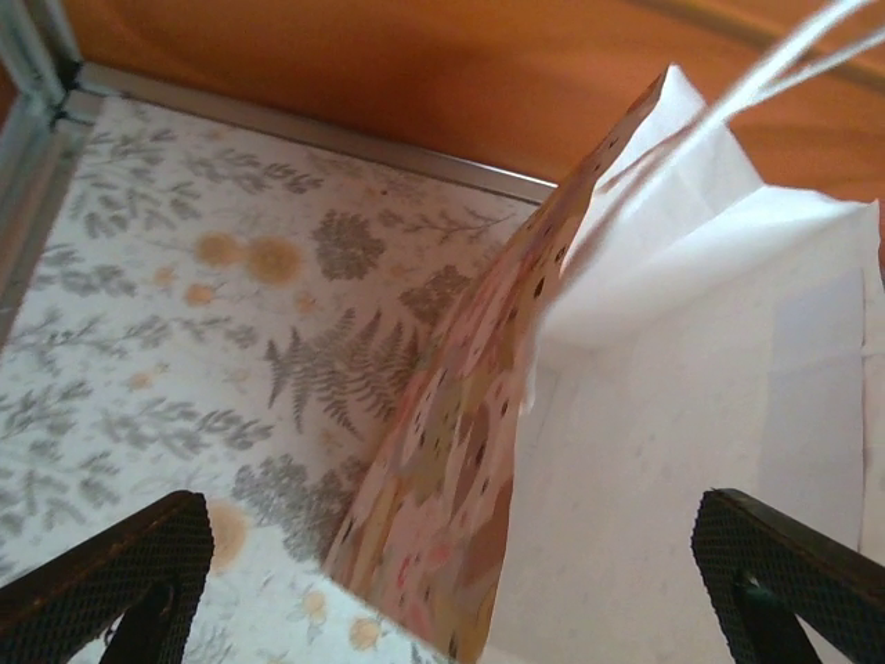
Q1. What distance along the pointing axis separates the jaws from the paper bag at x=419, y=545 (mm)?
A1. 54

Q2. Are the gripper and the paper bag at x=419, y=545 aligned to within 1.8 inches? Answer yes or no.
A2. No.

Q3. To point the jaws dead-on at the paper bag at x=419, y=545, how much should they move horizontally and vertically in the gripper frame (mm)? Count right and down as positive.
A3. (-10, 67)

